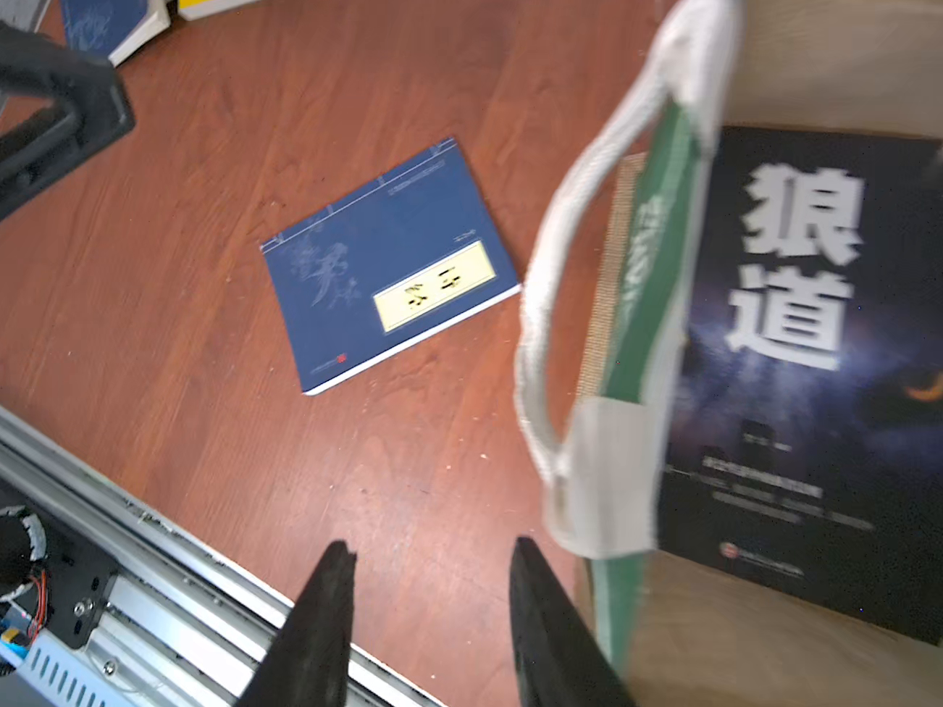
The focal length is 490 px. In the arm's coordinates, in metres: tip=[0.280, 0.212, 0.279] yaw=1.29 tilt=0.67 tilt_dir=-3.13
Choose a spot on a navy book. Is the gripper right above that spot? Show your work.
Navy book: pixel (827, 391)
Going straight down, the gripper lands at: (527, 437)
Error right in the image ≈ 0.148 m
Error up in the image ≈ 0.033 m
Image right, in the arm's axes = (cos(yaw), sin(yaw)) = (cos(1.29), sin(1.29)) = (0.277, 0.961)
Image up, in the arm's axes = (-sin(yaw), cos(yaw)) = (-0.961, 0.277)
Move = error right × image right + error up × image up = 0.148 × (0.277, 0.961) + 0.033 × (-0.961, 0.277) = (0.009, 0.151) m
New position = tip + move = (0.280, 0.212) + (0.009, 0.151) = (0.289, 0.363) m
Distance to move = √(0.009² + 0.151²) = 0.151 m
Lined up (within 0.02 m)? 0.151 ≥ 0.02, so no
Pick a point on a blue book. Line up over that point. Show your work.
Blue book: pixel (397, 261)
Going straight down, the gripper lands at: (527, 437)
Error right in the image ≈ -0.100 m
Error up in the image ≈ 0.125 m
Image right, in the arm's axes = (cos(yaw), sin(yaw)) = (cos(1.29), sin(1.29)) = (0.277, 0.961)
Image up, in the arm's axes = (-sin(yaw), cos(yaw)) = (-0.961, 0.277)
Move = error right × image right + error up × image up = -0.100 × (0.277, 0.961) + 0.125 × (-0.961, 0.277) = (-0.148, -0.061) m
New position = tip + move = (0.280, 0.212) + (-0.148, -0.061) = (0.132, 0.151) m
Distance to move = √((-0.148)² + (-0.061)²) = 0.160 m
Lined up already (within 0.02 m)? 0.160 ≥ 0.02, so no
